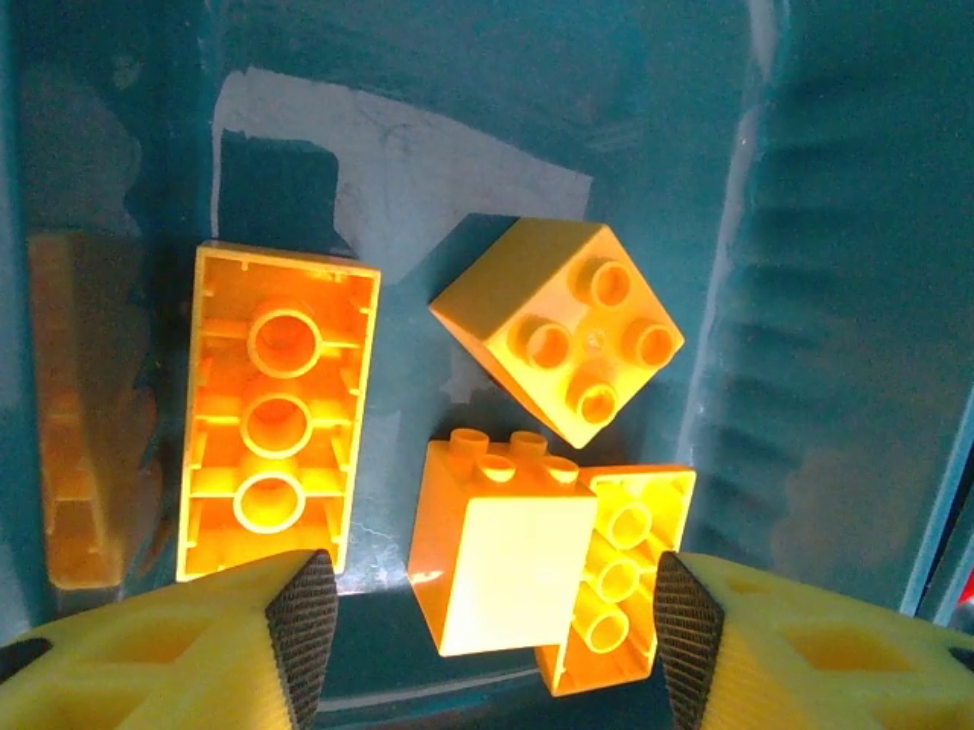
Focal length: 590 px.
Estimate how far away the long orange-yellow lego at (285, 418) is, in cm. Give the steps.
Real size ≈ 3.1 cm
Endpoints: (187, 410), (360, 424)
Size in pixels = √((360 − 187)² + (424 − 410)²) = 174 px
Depth = focal length × real size ÷ size in pixels = 590 × 3.1 ÷ 174 = 10.5 cm
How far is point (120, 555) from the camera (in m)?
0.092
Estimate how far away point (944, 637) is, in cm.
6.3
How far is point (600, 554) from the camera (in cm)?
15.3
